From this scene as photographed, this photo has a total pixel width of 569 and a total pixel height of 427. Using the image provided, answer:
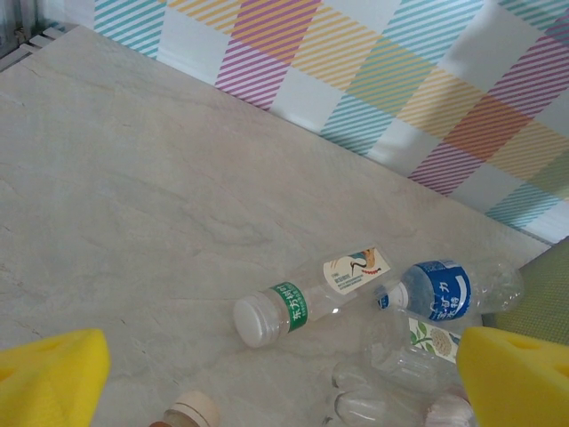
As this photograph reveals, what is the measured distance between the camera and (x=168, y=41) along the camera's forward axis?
18.63 inches

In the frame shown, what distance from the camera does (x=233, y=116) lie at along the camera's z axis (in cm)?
48.5

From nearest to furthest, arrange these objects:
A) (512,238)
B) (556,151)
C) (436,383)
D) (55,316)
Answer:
(55,316), (436,383), (556,151), (512,238)

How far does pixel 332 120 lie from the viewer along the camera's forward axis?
53.4 centimetres

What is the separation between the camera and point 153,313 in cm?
27.6

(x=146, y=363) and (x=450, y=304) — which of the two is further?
(x=450, y=304)

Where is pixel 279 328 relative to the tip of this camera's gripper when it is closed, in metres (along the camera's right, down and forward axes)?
(-0.001, 0.052, 0.174)

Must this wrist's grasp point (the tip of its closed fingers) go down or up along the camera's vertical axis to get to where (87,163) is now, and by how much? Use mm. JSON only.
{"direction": "up", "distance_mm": 85}

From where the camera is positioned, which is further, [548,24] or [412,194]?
[412,194]

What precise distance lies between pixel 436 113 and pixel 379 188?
0.449 ft

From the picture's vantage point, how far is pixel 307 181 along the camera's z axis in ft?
1.52

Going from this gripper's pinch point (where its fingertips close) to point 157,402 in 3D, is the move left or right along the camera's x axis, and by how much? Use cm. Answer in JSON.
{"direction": "left", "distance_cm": 8.5}

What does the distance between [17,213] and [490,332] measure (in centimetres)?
33.0

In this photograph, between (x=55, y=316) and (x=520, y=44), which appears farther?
(x=520, y=44)

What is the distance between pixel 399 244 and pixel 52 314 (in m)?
0.39

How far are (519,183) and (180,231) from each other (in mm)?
565

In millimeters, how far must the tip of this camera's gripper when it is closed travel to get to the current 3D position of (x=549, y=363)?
58

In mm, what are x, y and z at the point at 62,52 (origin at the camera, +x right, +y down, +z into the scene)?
(-264, -197, 421)

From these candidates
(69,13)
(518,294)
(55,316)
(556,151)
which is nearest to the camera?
(55,316)

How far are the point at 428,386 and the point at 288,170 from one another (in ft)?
0.95

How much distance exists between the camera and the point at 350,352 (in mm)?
329

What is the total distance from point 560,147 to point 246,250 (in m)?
0.52

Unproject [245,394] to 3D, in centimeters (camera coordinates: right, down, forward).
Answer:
(-2.6, 13.8, 26.7)

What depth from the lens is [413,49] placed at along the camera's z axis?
1.481ft

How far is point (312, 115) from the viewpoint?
531mm

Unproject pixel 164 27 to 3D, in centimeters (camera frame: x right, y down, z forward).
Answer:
(-15.2, -24.9, 46.1)

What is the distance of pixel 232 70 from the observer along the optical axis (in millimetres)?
494
